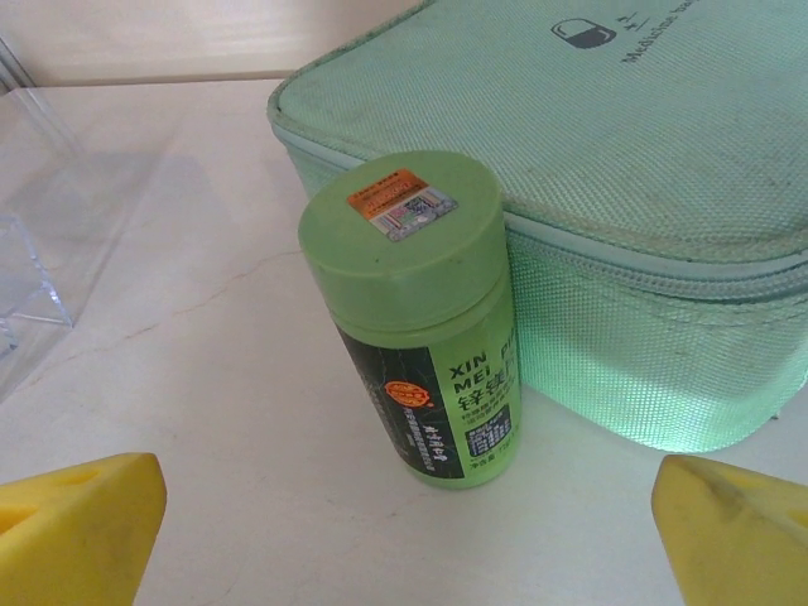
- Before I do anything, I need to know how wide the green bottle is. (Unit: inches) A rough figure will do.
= 2
